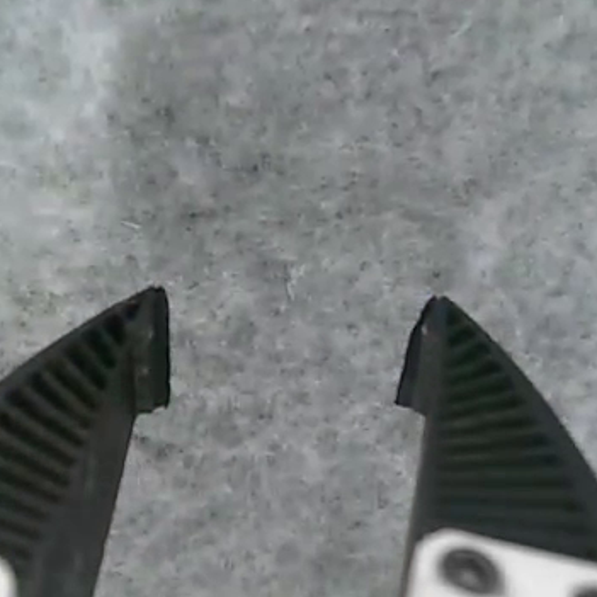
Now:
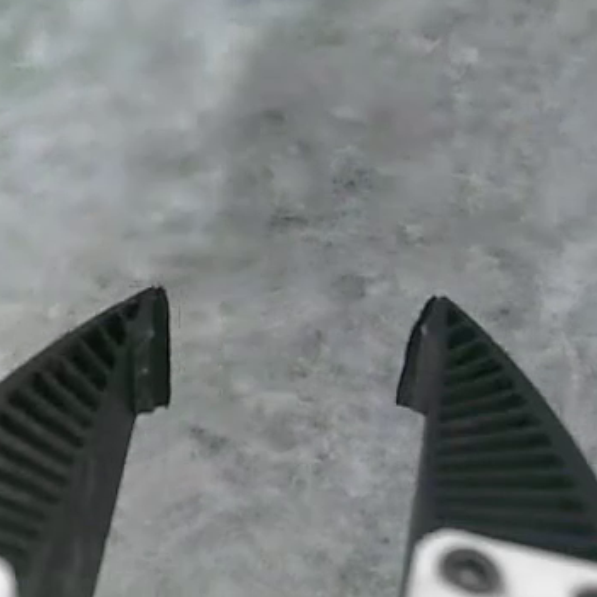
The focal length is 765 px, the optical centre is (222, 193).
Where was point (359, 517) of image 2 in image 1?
[321, 505]
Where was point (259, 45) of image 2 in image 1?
[140, 45]
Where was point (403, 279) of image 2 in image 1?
[324, 258]
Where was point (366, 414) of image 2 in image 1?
[308, 398]
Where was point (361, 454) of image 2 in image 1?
[311, 440]
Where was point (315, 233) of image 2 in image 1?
[228, 224]
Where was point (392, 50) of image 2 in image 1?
[272, 31]
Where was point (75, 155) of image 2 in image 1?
out of view
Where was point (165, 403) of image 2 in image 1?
on the gripper
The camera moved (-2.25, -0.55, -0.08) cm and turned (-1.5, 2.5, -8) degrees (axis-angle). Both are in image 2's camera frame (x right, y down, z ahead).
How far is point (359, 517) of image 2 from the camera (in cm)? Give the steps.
In image 1: (321, 505)
Lens distortion: small
With the camera's turn undone = (321, 505) rotated by (1.5, -2.5, 8) degrees = (244, 489)
Shift in x = 244 − 359 = -115 px
Pixels from centre = 244 − 222 = 22 px
Depth = (focal length × move right − pixels from centre × move ahead) ÷ shift = (765 × (-2.25) − 22 × (-0.08)) ÷ (-115) = (-1721.25 − (-1.76)) ÷ (-115) = -1719.49 ÷ (-115) = 15.0 cm
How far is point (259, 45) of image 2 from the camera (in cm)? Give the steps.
In image 1: (140, 45)
Lens distortion: small
With the camera's turn undone = (140, 45) rotated by (1.5, -2.5, 8) degrees = (129, 11)
Shift in x = 129 − 259 = -130 px
Pixels from centre = 129 − 222 = -93 px
Depth = (focal length × move right − pixels from centre × move ahead) ÷ shift = (765 × (-2.25) − (-93) × (-0.08)) ÷ (-130) = (-1721.25 − 7.44) ÷ (-130) = -1728.69 ÷ (-130) = 13.3 cm
